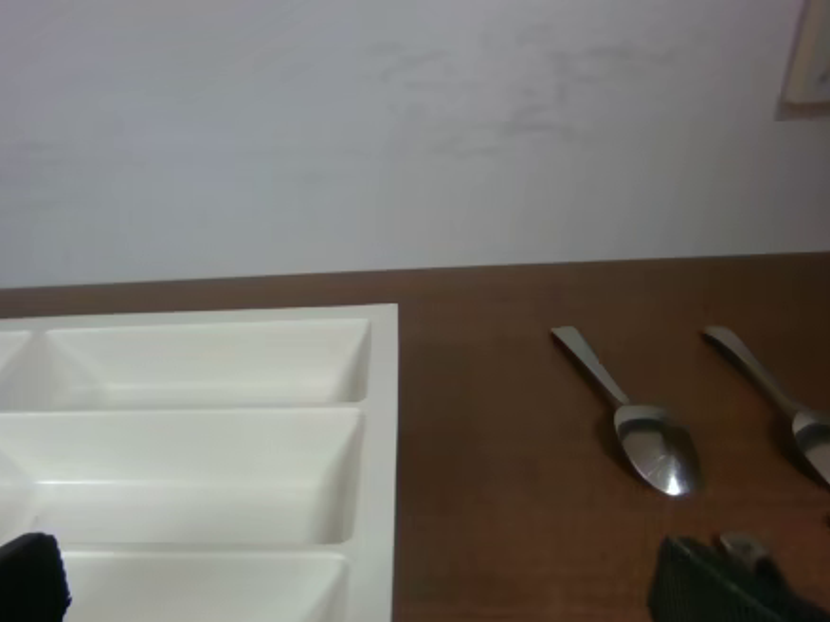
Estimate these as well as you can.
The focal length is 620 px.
> Rotate this image 180 degrees: would the handle near (569, 334) then appear lower than the spoon near (656, 444)?
yes
> Suppose a robot drags the handle near (569, 334) a little to the right. Relative to the image, is that away from the centre or toward the centre?
away from the centre
